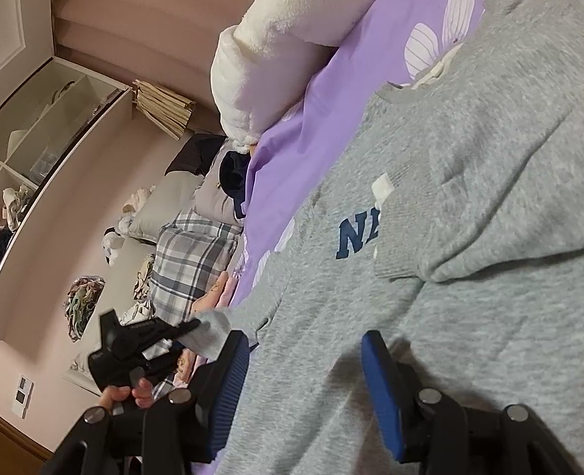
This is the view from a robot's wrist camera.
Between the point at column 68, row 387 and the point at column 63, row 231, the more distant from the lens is the point at column 63, row 231.
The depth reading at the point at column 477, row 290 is nine centimetres.
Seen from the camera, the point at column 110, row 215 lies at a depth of one hundred forty-five centimetres.
